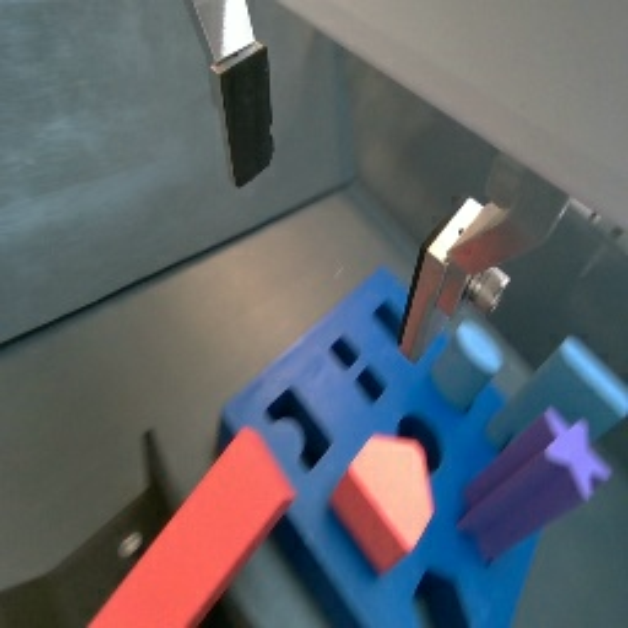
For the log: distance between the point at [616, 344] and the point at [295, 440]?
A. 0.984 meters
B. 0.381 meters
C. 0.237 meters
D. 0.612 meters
B.
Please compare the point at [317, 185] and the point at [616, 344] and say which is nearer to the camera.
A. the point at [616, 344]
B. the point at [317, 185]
A.
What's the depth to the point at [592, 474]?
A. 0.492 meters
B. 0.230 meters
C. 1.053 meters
B.
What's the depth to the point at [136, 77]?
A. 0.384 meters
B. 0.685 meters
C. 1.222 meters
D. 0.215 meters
A.
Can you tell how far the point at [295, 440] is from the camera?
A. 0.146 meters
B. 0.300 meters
B.
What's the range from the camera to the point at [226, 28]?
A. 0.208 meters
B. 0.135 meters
B.
